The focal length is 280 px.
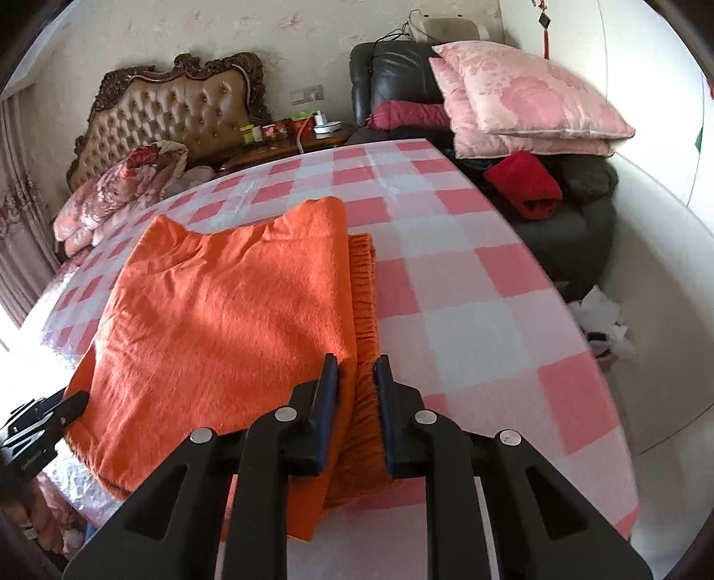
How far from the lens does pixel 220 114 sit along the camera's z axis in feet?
3.71

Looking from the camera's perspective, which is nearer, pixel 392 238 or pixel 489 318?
pixel 489 318

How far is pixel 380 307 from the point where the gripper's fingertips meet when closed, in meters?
0.06

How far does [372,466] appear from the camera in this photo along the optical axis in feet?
0.31

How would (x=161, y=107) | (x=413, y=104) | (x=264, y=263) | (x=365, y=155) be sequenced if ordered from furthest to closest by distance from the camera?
1. (x=161, y=107)
2. (x=413, y=104)
3. (x=365, y=155)
4. (x=264, y=263)

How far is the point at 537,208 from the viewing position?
0.56 m

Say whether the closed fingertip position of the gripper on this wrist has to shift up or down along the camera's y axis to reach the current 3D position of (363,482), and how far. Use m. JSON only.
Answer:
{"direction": "down", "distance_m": 0.037}

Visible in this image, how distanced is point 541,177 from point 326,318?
715mm

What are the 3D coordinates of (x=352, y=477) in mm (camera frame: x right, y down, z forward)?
(-3, 72, 92)

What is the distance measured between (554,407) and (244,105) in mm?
1637

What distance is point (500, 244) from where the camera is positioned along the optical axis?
0.21 m

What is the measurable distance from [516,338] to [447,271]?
0.07m

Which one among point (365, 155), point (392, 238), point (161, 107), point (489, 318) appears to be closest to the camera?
point (489, 318)

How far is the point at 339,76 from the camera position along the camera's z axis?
1086 mm

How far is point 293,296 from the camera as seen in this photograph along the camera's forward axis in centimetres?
15.5

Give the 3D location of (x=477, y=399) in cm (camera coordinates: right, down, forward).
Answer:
(6.2, 5.4, 12.8)

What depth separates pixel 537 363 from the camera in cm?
13.4

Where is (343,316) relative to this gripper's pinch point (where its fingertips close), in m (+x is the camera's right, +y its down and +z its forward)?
(-0.009, -0.026, 0.008)

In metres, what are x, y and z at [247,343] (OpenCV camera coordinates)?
(-0.062, 0.026, 0.142)

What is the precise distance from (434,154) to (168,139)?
5.629 feet

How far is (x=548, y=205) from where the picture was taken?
561 mm

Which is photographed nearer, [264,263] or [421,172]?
[264,263]

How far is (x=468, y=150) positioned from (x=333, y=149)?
1.364 ft

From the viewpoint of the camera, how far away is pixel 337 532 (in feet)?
0.30

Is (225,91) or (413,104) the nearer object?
(413,104)

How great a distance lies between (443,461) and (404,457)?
0.42 inches

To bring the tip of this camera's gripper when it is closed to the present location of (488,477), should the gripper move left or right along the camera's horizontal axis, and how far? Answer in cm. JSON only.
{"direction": "right", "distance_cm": 3.5}
